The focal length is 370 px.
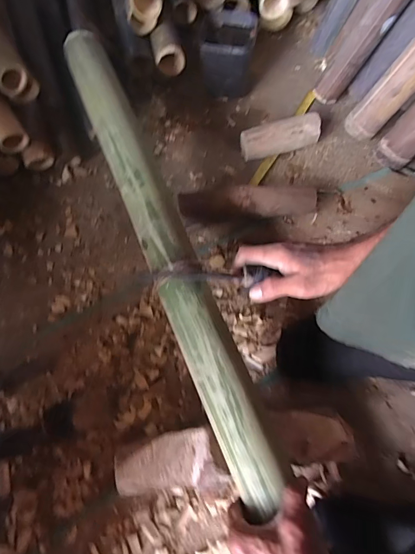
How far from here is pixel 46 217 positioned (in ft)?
2.450

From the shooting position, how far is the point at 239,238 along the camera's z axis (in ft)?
2.292

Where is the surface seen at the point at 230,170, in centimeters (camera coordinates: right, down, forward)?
(4.6, -21.5, 74.8)

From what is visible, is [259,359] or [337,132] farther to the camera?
[337,132]

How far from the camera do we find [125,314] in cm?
64.6

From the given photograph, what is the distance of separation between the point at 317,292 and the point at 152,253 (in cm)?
23.4

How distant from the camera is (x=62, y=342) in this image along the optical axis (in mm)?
626

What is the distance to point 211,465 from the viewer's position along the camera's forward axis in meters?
0.504

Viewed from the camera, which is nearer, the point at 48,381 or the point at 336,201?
the point at 48,381

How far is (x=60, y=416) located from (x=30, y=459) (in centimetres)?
7.2

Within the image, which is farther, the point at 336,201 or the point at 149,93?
the point at 149,93

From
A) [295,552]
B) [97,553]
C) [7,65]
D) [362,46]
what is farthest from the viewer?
[362,46]

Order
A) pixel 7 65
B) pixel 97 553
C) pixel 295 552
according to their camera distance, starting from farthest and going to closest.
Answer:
pixel 7 65 → pixel 97 553 → pixel 295 552

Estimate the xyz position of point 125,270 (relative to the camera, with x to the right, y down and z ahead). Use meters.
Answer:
(-0.150, -0.012, 0.684)

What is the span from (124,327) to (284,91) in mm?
616

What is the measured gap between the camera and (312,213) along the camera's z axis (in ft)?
2.298

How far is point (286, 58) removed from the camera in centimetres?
87.2

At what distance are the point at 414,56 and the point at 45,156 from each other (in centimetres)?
66.8

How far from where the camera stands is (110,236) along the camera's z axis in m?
0.712

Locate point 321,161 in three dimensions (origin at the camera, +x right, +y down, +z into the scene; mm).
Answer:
(227, -229, 738)

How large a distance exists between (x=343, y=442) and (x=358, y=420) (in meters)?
0.078

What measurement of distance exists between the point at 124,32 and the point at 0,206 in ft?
1.431

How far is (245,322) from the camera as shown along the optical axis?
634 mm
